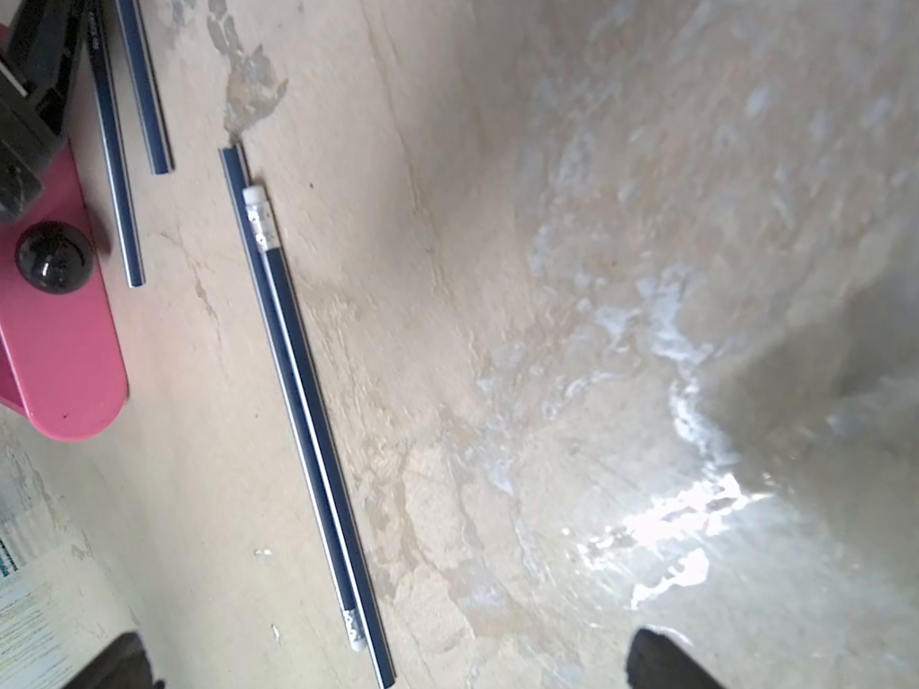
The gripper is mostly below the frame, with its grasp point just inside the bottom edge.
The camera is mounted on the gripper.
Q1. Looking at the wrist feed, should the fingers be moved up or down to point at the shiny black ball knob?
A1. up

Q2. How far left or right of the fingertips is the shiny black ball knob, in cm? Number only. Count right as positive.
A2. -14.9

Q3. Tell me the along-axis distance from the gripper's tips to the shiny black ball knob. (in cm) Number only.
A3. 16.8

